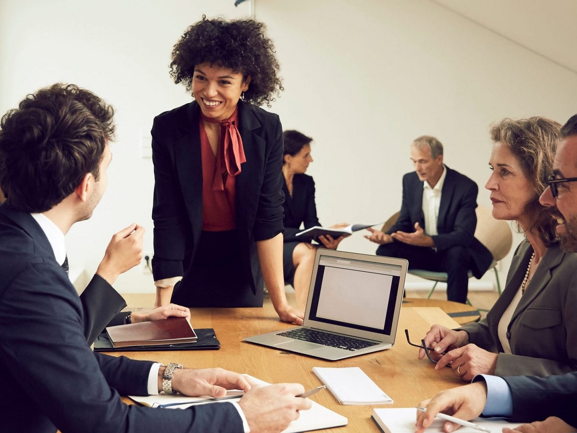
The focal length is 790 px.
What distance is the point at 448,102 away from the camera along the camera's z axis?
7057 mm

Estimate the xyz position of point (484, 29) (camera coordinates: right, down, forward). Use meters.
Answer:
(1.70, -1.62, 7.03)

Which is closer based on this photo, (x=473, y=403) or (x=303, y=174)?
(x=473, y=403)

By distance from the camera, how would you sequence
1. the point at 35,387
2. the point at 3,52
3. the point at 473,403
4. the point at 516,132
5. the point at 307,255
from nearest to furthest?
the point at 35,387 < the point at 473,403 < the point at 516,132 < the point at 307,255 < the point at 3,52

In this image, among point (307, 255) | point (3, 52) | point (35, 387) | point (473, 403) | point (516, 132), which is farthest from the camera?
point (3, 52)

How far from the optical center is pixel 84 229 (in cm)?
683

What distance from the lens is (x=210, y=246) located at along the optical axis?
2.80 metres

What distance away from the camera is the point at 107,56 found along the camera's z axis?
680 cm

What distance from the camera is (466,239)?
218 inches

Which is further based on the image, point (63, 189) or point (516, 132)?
point (516, 132)

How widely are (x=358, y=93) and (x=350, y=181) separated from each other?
0.76 metres

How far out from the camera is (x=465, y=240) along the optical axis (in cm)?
554

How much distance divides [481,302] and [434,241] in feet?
4.76

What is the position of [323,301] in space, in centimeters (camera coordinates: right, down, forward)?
(11, 26, 244)

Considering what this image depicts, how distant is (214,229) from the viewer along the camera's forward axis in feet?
9.19

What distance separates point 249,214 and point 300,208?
3048 millimetres

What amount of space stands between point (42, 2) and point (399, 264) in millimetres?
5383

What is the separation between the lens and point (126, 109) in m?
6.81

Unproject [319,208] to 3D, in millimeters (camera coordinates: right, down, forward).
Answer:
(271, -69, 7082)

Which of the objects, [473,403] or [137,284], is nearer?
[473,403]

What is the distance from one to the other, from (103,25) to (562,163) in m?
5.87

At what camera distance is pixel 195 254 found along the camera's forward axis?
9.11ft

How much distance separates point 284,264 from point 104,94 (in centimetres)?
246
